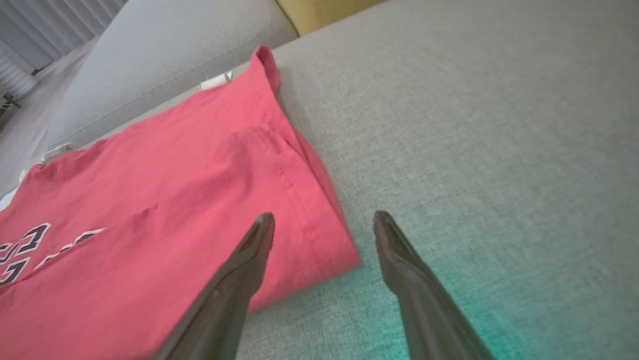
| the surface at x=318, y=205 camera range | 5 in |
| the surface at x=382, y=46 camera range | 8 in |
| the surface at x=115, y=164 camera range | 8 in |
